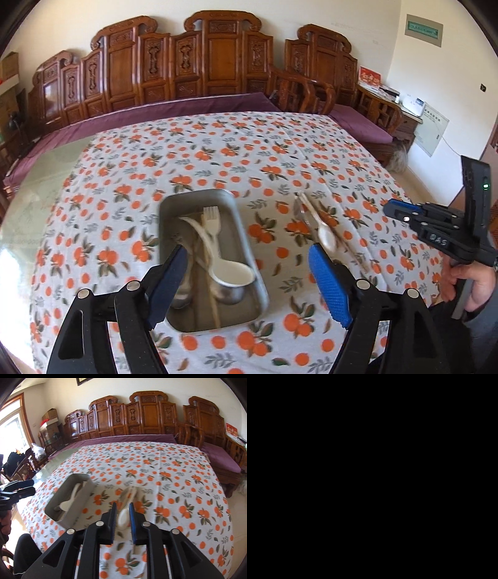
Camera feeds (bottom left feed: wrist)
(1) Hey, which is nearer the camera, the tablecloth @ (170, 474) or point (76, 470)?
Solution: The tablecloth @ (170, 474) is closer.
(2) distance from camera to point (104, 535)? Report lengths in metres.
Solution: I'd say 0.068 metres.
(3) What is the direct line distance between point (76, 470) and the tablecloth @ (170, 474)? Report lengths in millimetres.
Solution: Roughly 475 millimetres in a straight line.
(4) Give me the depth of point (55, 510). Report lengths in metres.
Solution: 0.286 metres, roughly.
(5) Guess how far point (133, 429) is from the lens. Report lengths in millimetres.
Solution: Around 1155 millimetres.
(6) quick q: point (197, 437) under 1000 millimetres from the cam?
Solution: yes
